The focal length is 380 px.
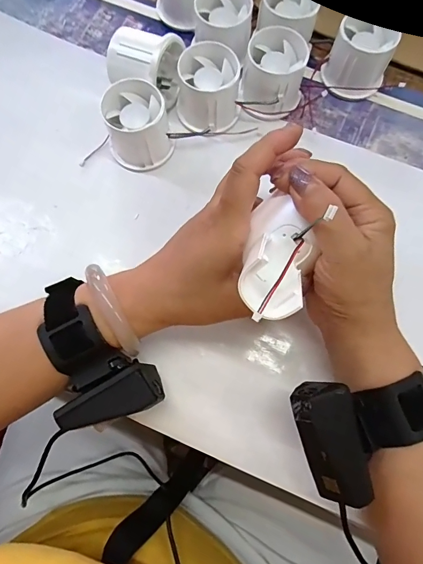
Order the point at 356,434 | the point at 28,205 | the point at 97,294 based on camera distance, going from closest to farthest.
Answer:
the point at 356,434 → the point at 97,294 → the point at 28,205

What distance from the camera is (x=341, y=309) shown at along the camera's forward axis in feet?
0.758

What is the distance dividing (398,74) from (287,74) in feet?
0.427

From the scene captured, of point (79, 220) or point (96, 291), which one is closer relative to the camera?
point (96, 291)

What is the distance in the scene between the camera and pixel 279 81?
1.043 feet

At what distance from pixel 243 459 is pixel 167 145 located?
26.3 centimetres

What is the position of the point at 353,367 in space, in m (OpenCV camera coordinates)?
(0.089, 0.054, 0.238)

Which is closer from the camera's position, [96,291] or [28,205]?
[96,291]

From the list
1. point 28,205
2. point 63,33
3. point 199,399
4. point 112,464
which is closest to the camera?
point 199,399

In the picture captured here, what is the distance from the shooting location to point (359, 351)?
0.234 m

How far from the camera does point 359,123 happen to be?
0.355 metres

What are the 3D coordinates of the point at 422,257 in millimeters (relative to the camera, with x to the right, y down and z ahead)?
(179, -21, 322)

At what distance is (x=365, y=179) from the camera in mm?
334

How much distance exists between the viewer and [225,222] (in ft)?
0.753

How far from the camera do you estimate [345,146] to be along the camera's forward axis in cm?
34.0

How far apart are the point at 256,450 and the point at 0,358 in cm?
18.3

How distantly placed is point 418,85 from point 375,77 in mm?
50

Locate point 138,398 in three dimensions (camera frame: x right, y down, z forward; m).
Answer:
(-0.049, 0.077, 0.252)

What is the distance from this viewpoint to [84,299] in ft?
0.811

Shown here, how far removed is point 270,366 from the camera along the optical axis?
0.300m

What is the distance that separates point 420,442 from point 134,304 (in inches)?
7.46

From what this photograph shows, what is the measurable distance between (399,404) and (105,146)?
30.8 centimetres

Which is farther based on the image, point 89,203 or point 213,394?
point 89,203
